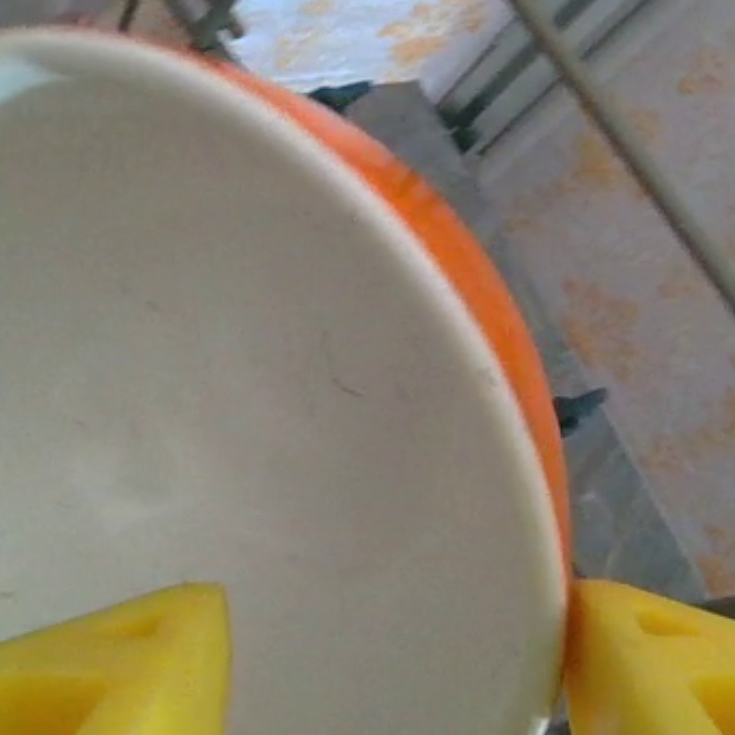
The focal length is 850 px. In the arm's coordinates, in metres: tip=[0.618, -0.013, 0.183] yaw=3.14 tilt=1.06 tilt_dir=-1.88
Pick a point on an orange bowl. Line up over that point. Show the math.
Orange bowl: pixel (195, 421)
Spot straight below the gripper: (283, 659)
Error right in the picture ≈ -0.017 m
Error up in the picture ≈ 0.033 m
Picture right, in the arm's axes = (cos(yaw), sin(yaw)) = (cos(3.14), sin(3.14)) = (-1.000, 0.002)
Picture up, in the arm's axes = (-sin(yaw), cos(yaw)) = (-0.002, -1.000)
Move = error right × picture right + error up × picture up = -0.017 × (-1.000, 0.002) + 0.033 × (-0.002, -1.000) = (0.017, -0.033) m
Target = tip + move = (0.618, -0.013) + (0.017, -0.033) = (0.635, -0.046) m
Length of the move = √(0.017² + (-0.033)²) = 0.037 m
Already lined up (within 0.02 m)? 0.037 ≥ 0.02, so no
